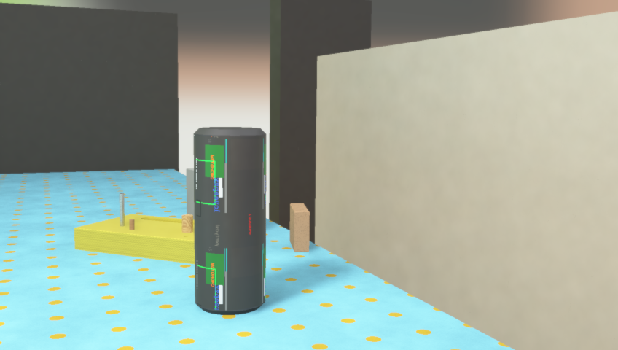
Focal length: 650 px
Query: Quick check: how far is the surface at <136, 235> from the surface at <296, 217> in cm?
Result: 16 centimetres.
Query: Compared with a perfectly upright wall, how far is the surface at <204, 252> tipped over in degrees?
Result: 0 degrees.
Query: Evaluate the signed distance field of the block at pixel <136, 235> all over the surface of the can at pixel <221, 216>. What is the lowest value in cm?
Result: 10 centimetres.
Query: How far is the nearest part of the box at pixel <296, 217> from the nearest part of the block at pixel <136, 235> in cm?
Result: 4 centimetres.
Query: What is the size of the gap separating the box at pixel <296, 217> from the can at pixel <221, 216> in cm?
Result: 16 centimetres.
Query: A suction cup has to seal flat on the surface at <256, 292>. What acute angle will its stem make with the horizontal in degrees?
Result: 0 degrees.
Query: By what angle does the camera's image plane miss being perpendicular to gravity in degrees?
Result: 84 degrees.
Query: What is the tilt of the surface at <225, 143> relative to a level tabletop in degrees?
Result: 90 degrees.
